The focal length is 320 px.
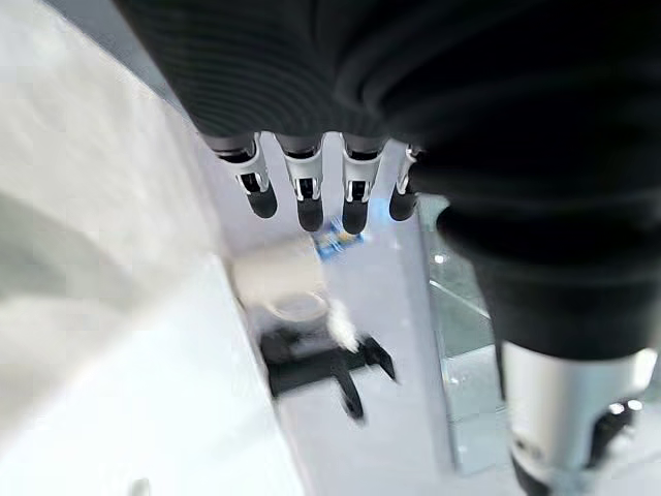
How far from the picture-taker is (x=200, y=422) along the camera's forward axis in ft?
1.258

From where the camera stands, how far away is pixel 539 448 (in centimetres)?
8.8

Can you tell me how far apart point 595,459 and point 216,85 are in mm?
127

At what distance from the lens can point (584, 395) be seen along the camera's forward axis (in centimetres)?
7.2

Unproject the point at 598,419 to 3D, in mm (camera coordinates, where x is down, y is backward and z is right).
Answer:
(35, -74, 61)

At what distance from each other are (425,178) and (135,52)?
438 millimetres

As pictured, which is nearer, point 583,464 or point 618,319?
point 618,319

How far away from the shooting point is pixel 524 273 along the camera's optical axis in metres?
0.064

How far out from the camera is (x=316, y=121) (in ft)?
0.263

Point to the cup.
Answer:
(279, 277)

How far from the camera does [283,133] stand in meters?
0.087

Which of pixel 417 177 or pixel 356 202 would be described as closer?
pixel 417 177

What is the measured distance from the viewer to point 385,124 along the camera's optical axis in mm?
69

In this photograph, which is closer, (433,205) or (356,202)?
(356,202)

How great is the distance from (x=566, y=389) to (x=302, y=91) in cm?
8.8

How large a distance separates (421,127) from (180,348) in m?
0.362

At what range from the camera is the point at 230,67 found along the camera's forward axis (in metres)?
0.065

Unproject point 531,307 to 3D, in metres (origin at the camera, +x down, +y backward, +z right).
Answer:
(0.008, -0.067, 0.041)
